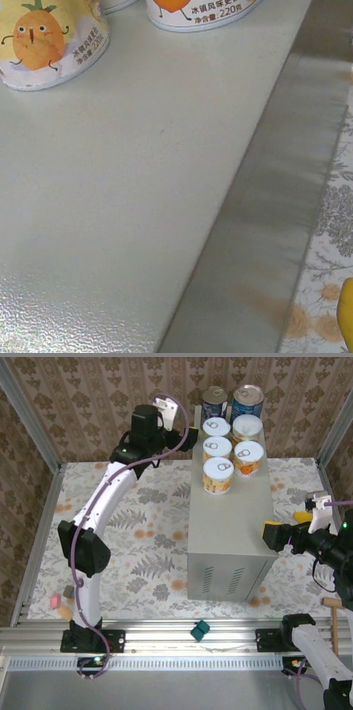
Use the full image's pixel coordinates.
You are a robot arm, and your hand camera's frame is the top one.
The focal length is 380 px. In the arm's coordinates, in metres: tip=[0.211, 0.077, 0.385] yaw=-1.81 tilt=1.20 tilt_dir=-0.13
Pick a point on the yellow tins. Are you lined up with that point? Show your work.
Yellow tins: pixel (28, 11)
Spot straight below the gripper: (174, 333)
Gap right in the image: about -0.053 m
Gap up in the image: about 0.140 m
Image right, in the arm's axes = (cos(yaw), sin(yaw)) = (cos(-1.81), sin(-1.81)) = (-0.237, -0.972)
Image up, in the arm's axes = (-sin(yaw), cos(yaw)) = (0.972, -0.237)
Move = gap right * image right + gap up * image up = -0.053 * (-0.237, -0.972) + 0.140 * (0.972, -0.237) = (0.149, 0.018) m
Goal = tip + move = (0.211, 0.077) + (0.149, 0.018) = (0.360, 0.095) m
Length of the move = sqrt(0.149^2 + 0.018^2) = 0.150 m
Lined up (within 0.02 m)? 0.150 >= 0.02, so no
